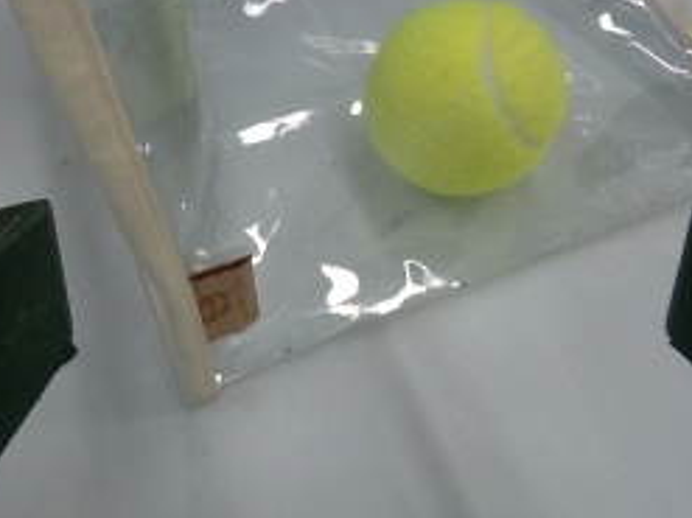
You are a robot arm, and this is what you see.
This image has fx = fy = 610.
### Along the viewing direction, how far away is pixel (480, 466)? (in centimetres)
18.6 centimetres from the camera.

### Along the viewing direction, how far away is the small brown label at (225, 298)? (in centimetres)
16.4 centimetres from the camera.

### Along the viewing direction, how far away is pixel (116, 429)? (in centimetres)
19.1 centimetres from the camera.

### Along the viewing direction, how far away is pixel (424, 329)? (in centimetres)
20.7 centimetres from the camera.

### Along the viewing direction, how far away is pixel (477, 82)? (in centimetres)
18.5 centimetres from the camera.

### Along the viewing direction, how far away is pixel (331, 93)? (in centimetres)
26.5 centimetres from the camera.

